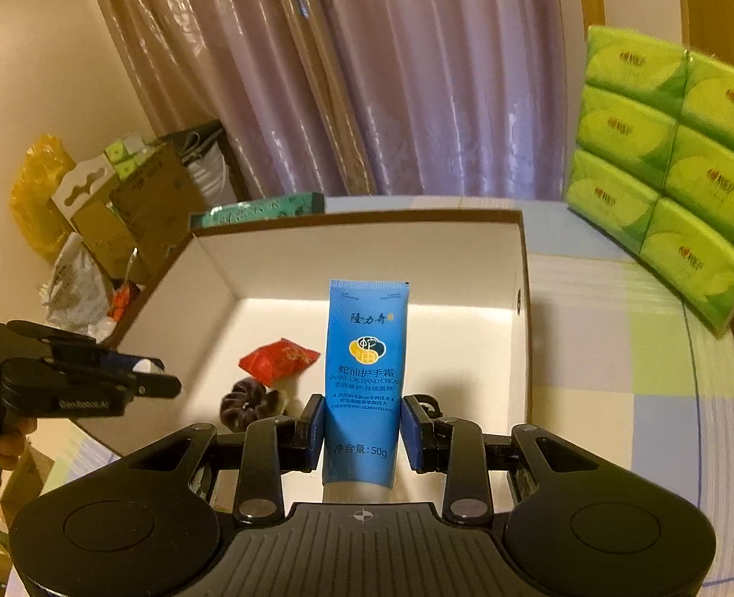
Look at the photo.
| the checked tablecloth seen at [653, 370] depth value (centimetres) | 25.2 |
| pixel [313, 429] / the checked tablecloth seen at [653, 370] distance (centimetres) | 31.8 |
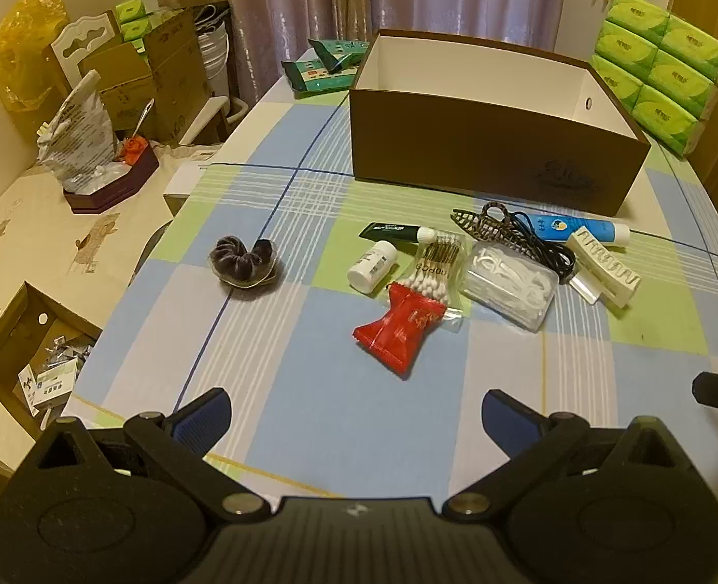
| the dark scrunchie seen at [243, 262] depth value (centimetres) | 32.8 |
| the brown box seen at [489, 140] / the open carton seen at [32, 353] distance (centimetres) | 91.9 |
